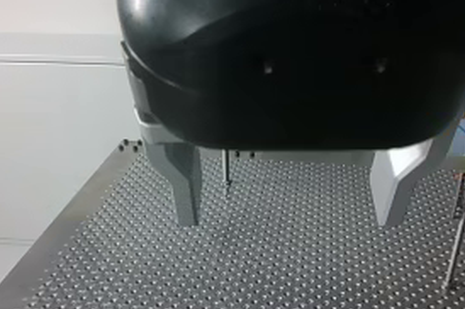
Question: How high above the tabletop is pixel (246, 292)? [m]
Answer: 0.000 meters

